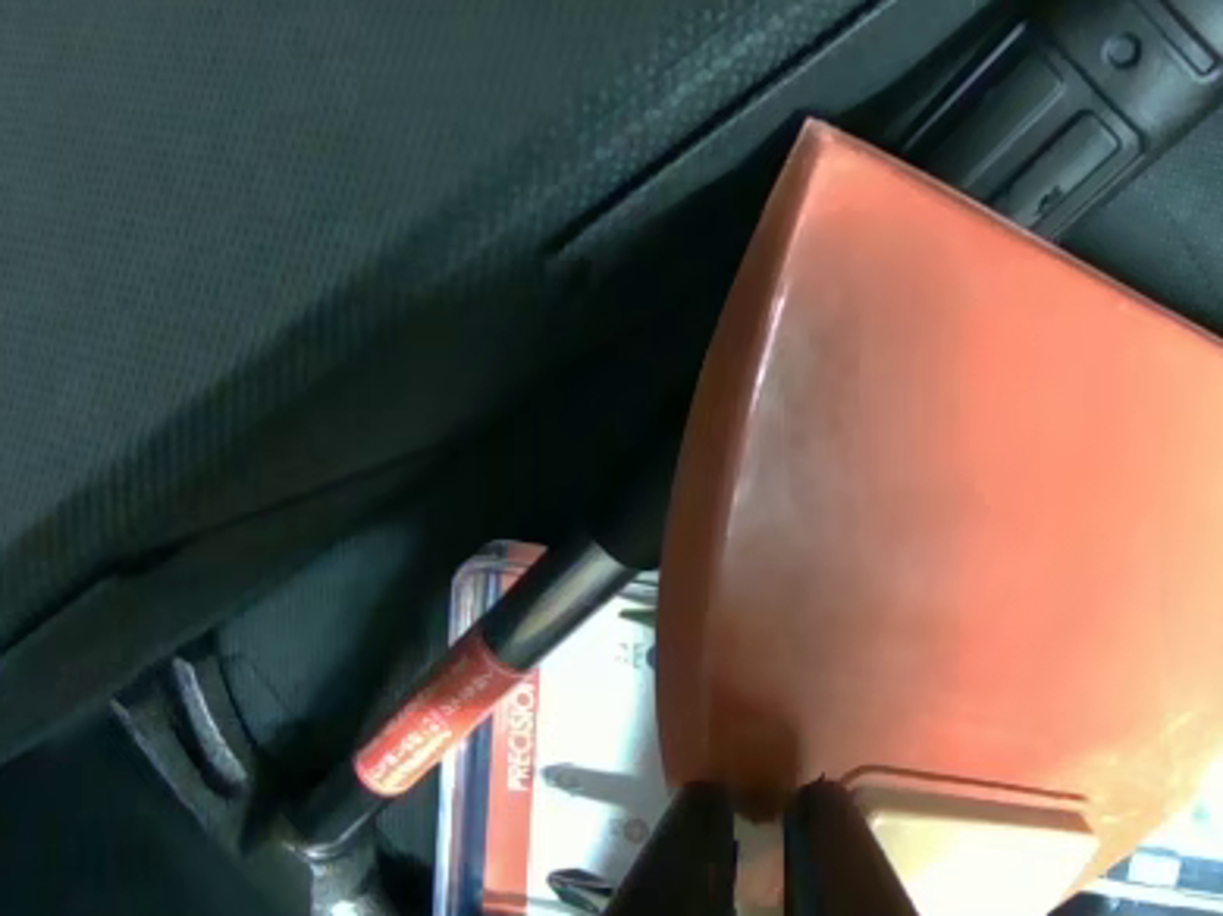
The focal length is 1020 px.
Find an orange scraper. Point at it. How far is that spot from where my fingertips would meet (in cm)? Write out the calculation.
Where the fingertips would meet: at (757, 836), depth ~ 9.5 cm
Orange scraper: at (1042, 534), depth ~ 9.1 cm
Forward = object depth - fingertip depth = 9.1 - 9.5 = -0.4 cm
Right of the fingertips ~ 2.5 cm
Down from the fingertips ~ -2.8 cm
Straight-line distance = sqrt(forward**2 + right**2 + down**2) = sqrt((-0.4)**2 + 2.5**2 + (-2.8)**2) = 3.8 cm
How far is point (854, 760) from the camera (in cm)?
9.4
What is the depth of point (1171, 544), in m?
0.097
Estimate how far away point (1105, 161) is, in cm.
8.4
